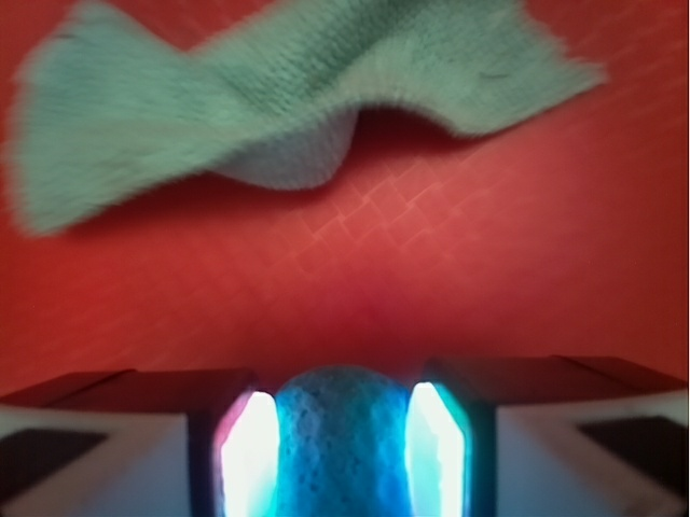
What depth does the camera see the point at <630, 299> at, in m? Roughly 0.09 m from the viewpoint.
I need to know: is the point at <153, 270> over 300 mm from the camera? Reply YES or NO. NO.
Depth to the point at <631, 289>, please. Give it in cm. Depth: 9 cm.
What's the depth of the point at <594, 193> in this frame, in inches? 4 in.
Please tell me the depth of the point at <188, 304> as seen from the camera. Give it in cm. 11 cm from the camera.
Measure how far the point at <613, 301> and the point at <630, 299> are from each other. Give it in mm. ~5 mm
